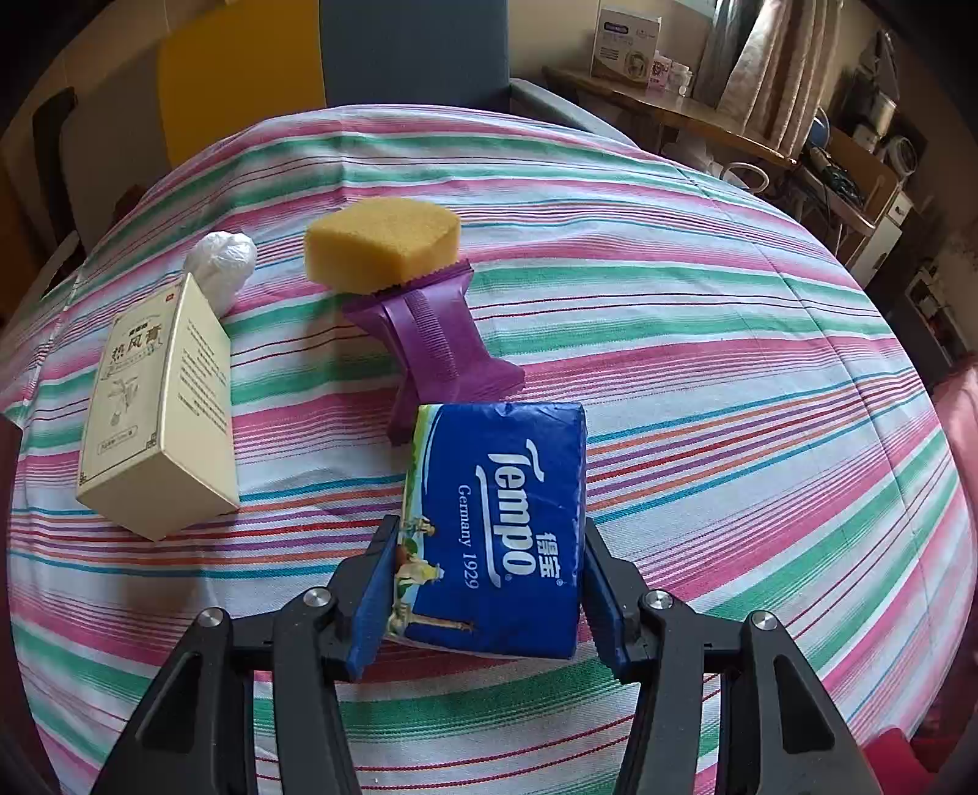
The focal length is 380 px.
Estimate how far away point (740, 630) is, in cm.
6.4
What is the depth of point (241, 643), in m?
0.060
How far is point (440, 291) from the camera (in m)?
0.132
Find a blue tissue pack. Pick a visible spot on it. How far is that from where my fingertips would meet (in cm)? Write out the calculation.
Where the fingertips would meet: at (489, 530), depth: about 12.9 cm
Blue tissue pack: at (490, 539), depth: about 9.4 cm
Forward = object depth - fingertip depth = 9.4 - 12.9 = -3.5 cm
Right of the fingertips: about 0.0 cm
Down from the fingertips: about -0.8 cm
Straight-line distance = sqrt(forward^2 + right^2 + down^2) = sqrt((-3.5)^2 + 0.0^2 + (-0.8)^2) = 3.6 cm
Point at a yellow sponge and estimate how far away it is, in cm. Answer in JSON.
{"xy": [368, 246], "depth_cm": 13.2}
